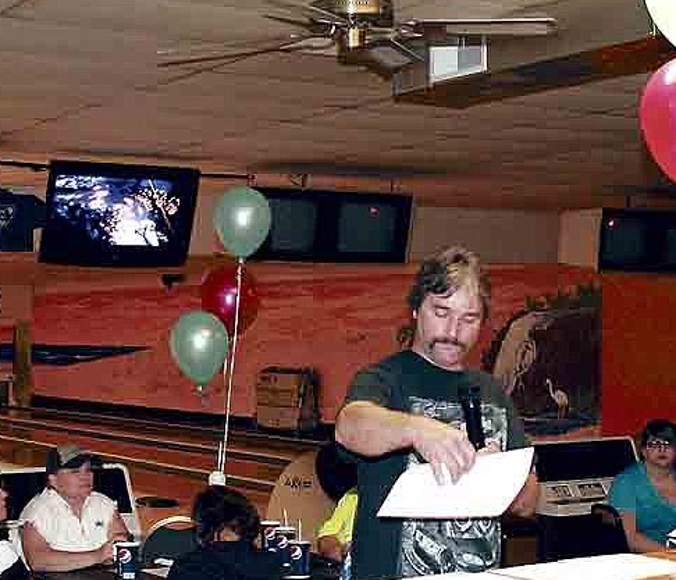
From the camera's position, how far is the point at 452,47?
12.9ft

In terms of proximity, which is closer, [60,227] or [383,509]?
[383,509]

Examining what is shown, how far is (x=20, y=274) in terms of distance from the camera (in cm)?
1432

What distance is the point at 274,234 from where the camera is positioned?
276 inches

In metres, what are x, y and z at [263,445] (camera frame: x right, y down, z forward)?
(-0.69, 1.45, 13.27)

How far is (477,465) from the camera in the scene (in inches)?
88.5

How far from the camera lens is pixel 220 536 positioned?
13.2 ft

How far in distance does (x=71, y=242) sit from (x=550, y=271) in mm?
5625

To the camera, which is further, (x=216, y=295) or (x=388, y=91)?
(x=216, y=295)

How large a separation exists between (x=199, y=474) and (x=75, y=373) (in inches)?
272

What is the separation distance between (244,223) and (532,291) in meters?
6.34

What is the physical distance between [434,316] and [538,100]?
249cm

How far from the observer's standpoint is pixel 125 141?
6.19m

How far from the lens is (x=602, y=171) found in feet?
24.0

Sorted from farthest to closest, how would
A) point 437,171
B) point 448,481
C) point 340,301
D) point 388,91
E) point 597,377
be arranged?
1. point 340,301
2. point 597,377
3. point 437,171
4. point 388,91
5. point 448,481

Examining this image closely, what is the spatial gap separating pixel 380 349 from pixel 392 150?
609cm

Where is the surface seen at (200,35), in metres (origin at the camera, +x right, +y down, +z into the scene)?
(-0.37, -0.69, 3.93)

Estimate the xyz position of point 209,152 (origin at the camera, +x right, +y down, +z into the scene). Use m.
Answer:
(-0.58, -0.63, 6.53)

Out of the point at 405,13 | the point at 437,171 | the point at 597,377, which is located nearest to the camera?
the point at 405,13

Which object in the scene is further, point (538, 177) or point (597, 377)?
point (597, 377)

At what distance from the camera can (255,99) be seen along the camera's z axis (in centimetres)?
501

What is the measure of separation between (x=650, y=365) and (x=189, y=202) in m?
4.40

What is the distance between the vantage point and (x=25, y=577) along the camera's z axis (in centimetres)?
410
